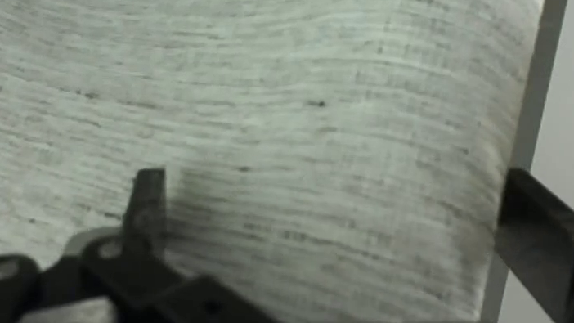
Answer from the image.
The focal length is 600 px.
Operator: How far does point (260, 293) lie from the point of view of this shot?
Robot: roughly 0.150 m
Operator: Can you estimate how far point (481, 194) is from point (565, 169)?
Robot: roughly 1.347 m
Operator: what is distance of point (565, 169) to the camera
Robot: roughly 1.381 m
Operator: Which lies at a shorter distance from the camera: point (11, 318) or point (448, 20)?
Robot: point (11, 318)
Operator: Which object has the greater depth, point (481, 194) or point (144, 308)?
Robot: point (481, 194)
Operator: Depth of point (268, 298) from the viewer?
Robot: roughly 0.148 m
